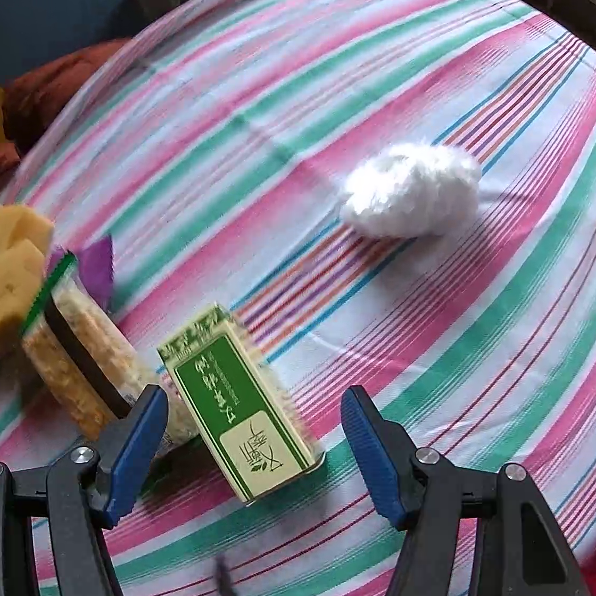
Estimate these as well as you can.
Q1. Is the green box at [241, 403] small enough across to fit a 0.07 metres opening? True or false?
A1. True

